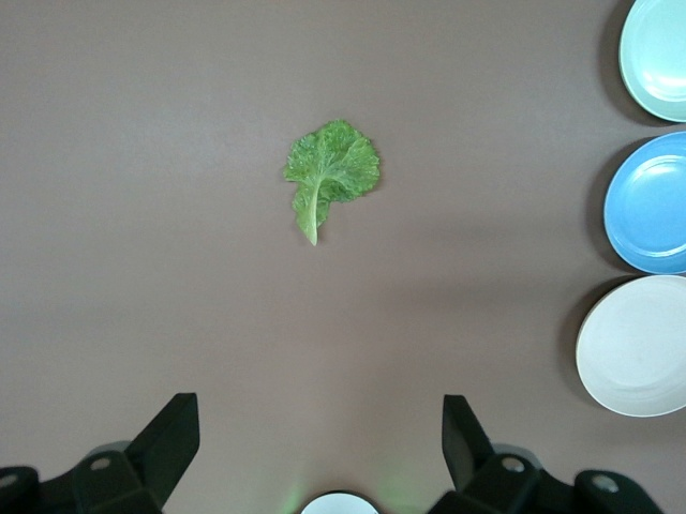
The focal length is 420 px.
What distance is pixel (x=76, y=348) from the camera at (mm)?
649 mm.
Looking at this photo, what's the depth of pixel (x=327, y=242) (mm)?
610 mm.
What's the camera's distance to pixel (x=651, y=96) (mm)?
550 mm.
